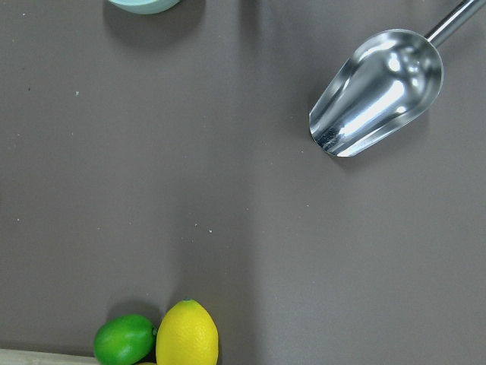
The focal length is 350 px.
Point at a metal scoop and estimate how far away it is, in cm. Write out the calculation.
Position in the image: (376, 96)
Edge pixels: (374, 36), (428, 108)
Size in the image = √((428 - 374)² + (108 - 36)²) = 90 px
True size ≈ 9.6 cm
Depth = focal length × true size / size in the image = 350 × 9.6 / 90 = 37.3 cm
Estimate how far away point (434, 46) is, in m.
0.370
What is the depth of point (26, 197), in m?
0.451
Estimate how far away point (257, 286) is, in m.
0.410
